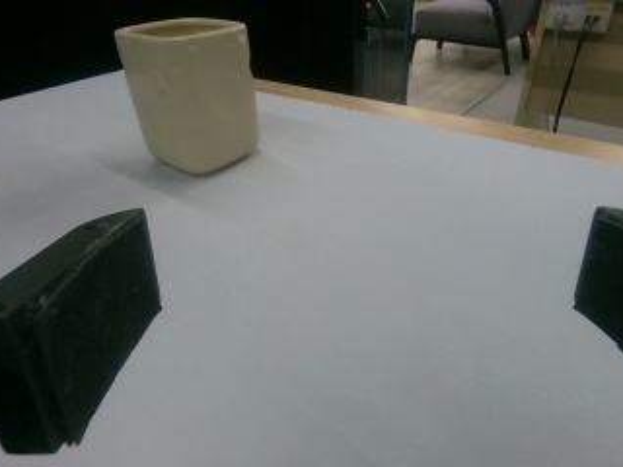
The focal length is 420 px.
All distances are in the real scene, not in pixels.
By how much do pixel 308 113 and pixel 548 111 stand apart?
1.277m

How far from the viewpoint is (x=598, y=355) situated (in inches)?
7.44

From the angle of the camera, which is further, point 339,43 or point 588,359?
point 339,43

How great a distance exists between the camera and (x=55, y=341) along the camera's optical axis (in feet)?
0.202

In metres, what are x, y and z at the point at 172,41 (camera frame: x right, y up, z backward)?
(-0.095, 0.132, -0.296)

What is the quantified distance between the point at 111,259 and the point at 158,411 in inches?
5.28

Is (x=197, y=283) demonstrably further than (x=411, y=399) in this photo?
Yes

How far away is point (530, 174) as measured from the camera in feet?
1.105

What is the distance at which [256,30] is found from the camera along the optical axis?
4.424 feet

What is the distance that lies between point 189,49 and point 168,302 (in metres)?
0.179

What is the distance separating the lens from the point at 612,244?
7.3 cm

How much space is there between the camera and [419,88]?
2.836m

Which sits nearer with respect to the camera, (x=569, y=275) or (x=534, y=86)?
(x=569, y=275)

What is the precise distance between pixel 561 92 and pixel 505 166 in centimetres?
125.9

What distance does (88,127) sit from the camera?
0.470 metres

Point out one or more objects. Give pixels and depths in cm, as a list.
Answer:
- cream square cup (189, 92): 31.6 cm

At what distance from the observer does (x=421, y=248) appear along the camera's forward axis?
26.6cm

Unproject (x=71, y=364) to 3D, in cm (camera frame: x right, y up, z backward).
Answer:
(-3.5, -1.9, -6.4)
